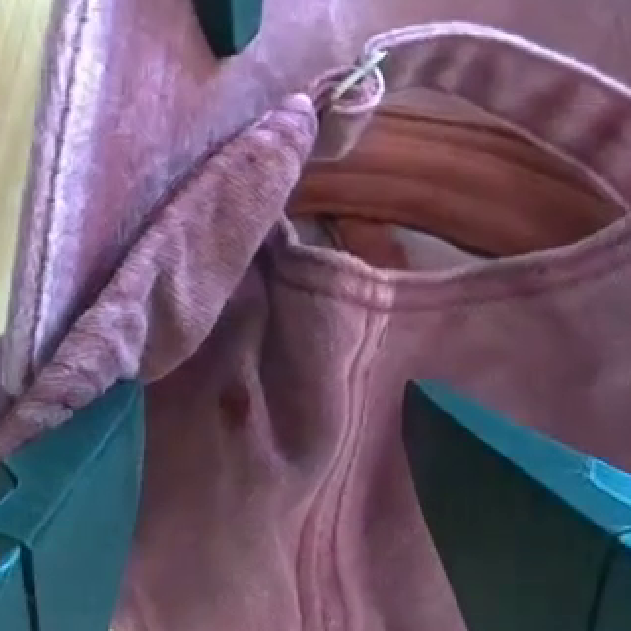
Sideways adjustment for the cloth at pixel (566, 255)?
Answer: Should be 5.6 cm right.
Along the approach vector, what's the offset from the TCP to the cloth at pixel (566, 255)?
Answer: About 2.5 cm.
